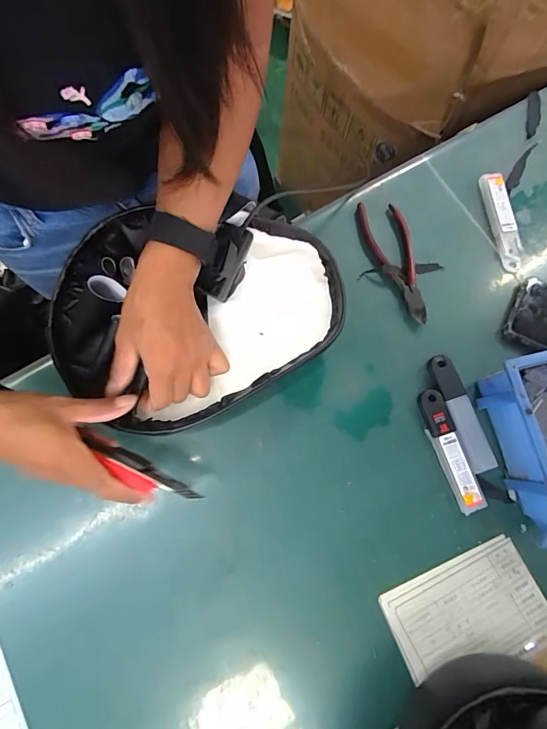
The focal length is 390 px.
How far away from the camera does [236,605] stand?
0.38 metres

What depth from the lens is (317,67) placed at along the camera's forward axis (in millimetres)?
825

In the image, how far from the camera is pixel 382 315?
46.2 centimetres

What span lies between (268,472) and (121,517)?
0.520ft

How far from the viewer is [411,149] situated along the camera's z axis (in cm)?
76.5

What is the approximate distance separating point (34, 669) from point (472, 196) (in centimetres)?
70.8

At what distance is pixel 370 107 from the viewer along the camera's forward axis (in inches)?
29.98

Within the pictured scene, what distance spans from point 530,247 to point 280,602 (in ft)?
1.62

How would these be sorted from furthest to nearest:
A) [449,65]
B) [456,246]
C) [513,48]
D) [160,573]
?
[449,65] → [513,48] → [456,246] → [160,573]

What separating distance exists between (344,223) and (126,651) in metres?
0.51

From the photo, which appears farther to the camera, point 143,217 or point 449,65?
point 449,65

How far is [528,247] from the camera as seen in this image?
18.81 inches

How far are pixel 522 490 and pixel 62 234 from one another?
52.5 cm

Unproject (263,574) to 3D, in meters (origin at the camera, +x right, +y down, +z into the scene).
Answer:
(-0.010, 0.209, 0.391)

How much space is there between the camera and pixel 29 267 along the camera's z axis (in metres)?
0.44

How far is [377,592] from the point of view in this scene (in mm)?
397

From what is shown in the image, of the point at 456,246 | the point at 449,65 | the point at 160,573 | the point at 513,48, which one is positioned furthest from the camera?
the point at 449,65

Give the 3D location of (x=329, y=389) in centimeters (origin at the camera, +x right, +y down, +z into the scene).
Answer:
(6.3, 2.8, 44.1)

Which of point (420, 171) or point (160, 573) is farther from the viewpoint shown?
point (420, 171)

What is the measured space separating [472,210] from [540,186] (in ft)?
0.33

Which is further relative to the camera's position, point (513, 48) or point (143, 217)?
point (513, 48)

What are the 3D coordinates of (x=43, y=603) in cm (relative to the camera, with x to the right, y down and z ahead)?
(-22.7, 23.6, 38.7)

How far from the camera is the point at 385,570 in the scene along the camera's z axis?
1.313 ft
